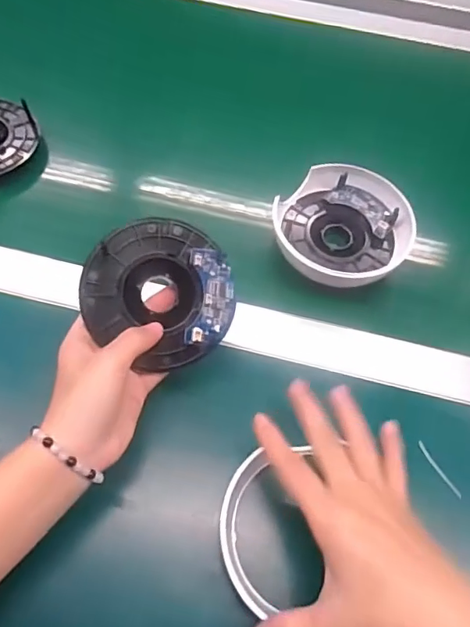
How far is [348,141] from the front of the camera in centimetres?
115.0

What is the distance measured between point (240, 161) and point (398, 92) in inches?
15.23

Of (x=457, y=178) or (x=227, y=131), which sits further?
(x=227, y=131)

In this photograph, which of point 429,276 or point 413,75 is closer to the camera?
point 413,75

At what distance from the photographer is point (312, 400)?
329 mm

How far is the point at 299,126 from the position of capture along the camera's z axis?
3.871 ft

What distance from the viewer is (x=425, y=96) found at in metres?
1.051

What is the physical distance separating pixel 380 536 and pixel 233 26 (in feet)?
3.588

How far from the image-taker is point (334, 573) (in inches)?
10.45

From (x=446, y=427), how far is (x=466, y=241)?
2.345 feet

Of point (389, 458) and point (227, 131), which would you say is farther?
point (227, 131)

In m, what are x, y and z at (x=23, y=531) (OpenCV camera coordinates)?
(-0.120, 0.123, 0.284)

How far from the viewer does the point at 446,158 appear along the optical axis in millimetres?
1073

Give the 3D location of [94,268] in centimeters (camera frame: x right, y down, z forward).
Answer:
(-9.4, -3.0, 33.7)

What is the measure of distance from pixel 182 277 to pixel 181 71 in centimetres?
92.7

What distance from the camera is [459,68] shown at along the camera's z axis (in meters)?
1.001

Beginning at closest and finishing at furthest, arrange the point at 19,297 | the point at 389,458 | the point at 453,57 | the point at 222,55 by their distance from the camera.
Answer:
the point at 389,458 → the point at 19,297 → the point at 453,57 → the point at 222,55

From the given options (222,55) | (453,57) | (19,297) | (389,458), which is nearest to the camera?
(389,458)

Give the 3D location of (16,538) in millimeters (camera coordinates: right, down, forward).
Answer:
(-124, 127, 283)

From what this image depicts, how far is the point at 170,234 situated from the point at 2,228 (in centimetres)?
108.6

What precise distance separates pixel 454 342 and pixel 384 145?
472 mm

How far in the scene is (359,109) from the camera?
3.653ft

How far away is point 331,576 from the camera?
26.7cm
